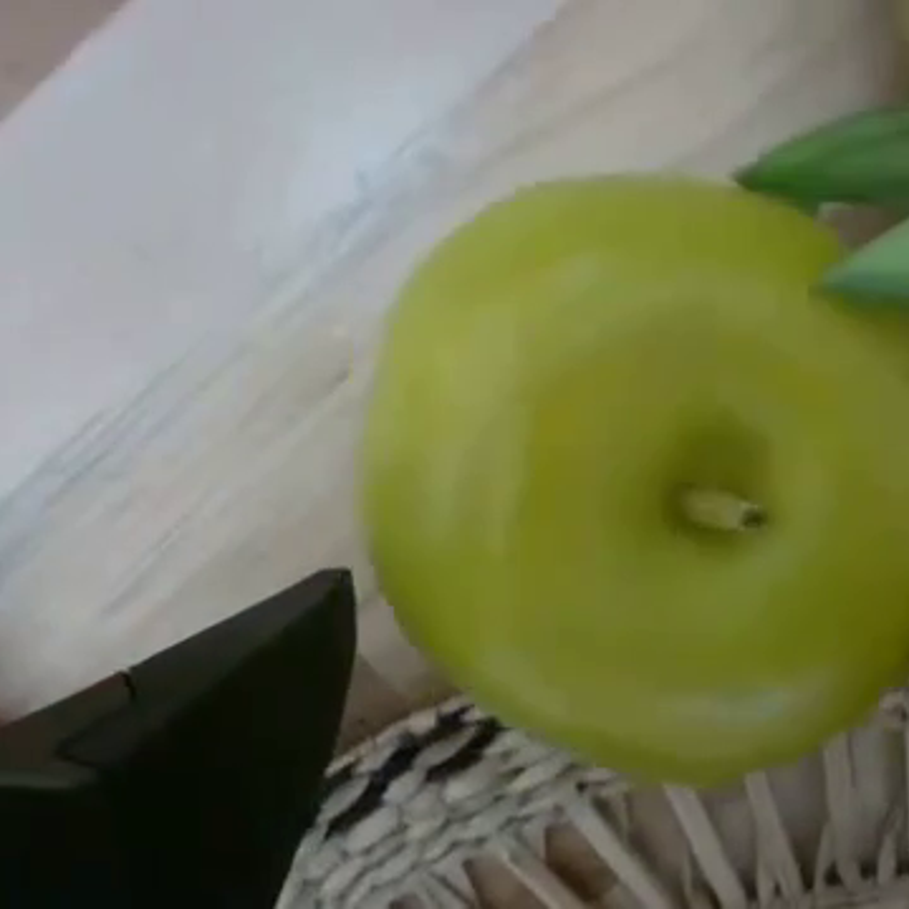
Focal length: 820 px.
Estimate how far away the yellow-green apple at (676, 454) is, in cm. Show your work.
True size ≈ 5.6 cm
Edges: (451, 681), (836, 295)
Apparent size = √((836 - 451)² + (681 - 295)²) = 545 px
Distance = focal length × true size / apparent size = 820 × 5.6 / 545 = 8.4 cm
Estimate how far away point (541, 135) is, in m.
0.14
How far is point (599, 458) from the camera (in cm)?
7.9
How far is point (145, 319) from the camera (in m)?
0.14
